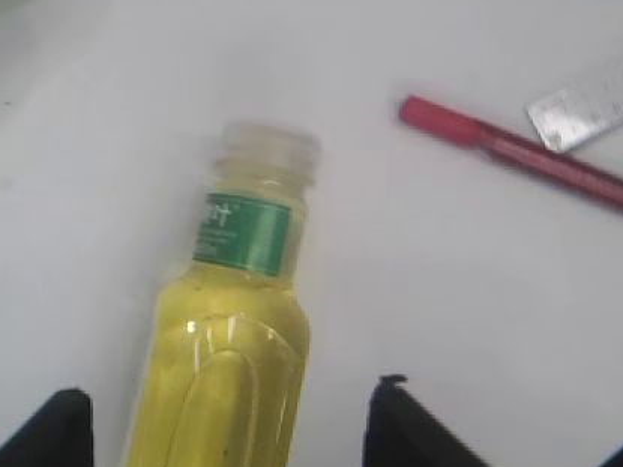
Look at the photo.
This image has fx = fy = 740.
> how far forward along the approach axis is the bottle at <216, 434> relative to the finger tips
(in centimetres) No need to be exact. Don't use digits.
twelve centimetres
